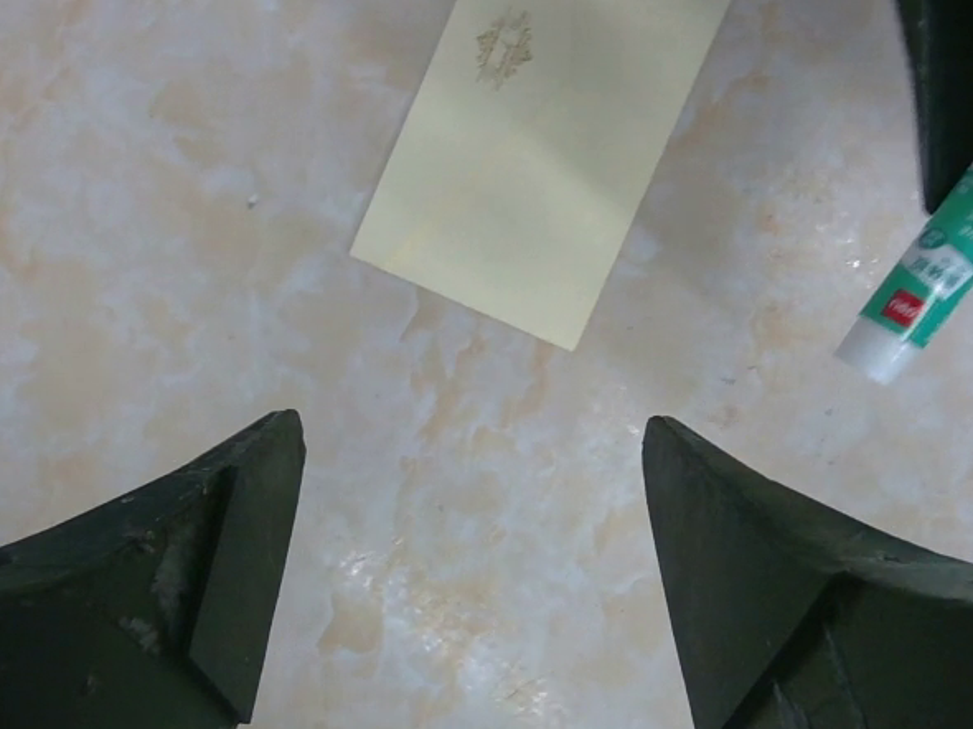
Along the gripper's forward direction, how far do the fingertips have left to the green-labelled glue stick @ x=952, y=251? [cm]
6.1
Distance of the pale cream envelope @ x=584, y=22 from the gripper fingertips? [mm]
232
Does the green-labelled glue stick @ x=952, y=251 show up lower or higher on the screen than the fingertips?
higher
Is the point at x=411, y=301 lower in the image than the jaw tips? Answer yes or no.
no
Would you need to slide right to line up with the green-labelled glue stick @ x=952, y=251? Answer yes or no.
yes
